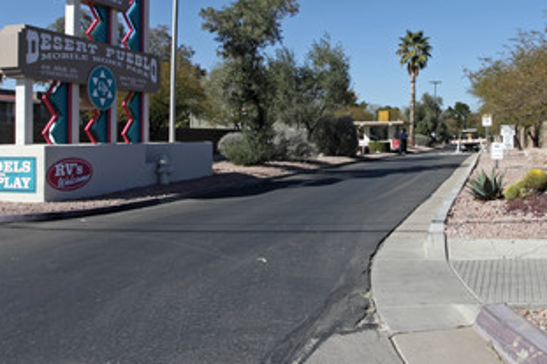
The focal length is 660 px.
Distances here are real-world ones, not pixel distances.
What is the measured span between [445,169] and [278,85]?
8.89m

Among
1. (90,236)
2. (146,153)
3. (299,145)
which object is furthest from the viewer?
(299,145)

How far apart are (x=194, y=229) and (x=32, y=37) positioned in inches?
258

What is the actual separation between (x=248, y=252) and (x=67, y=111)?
9261 millimetres

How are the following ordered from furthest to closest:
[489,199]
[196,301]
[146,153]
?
1. [146,153]
2. [489,199]
3. [196,301]

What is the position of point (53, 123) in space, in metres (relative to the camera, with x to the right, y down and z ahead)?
(-5.37, -1.46, 16.60)

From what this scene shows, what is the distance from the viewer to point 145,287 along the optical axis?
739 cm

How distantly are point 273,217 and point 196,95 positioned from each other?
3485 cm

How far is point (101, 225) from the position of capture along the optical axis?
12509mm

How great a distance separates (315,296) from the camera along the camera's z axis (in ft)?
22.8

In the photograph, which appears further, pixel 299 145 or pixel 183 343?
pixel 299 145

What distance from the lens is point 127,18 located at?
19.5 m

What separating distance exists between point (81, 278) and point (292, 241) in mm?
3444

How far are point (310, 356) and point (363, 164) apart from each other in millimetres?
31071

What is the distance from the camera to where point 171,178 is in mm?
20017

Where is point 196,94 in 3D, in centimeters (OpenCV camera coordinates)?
(-544, -628, 4691)

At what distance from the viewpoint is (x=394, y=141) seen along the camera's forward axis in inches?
2229

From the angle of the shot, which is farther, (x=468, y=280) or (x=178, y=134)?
(x=178, y=134)

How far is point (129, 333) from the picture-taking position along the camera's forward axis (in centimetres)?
578

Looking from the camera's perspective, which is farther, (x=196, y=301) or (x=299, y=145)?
(x=299, y=145)

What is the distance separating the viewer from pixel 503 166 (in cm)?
2635

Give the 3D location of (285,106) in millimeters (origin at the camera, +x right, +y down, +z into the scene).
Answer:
(691, -4144, 35764)

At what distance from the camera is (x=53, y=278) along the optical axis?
7906 millimetres
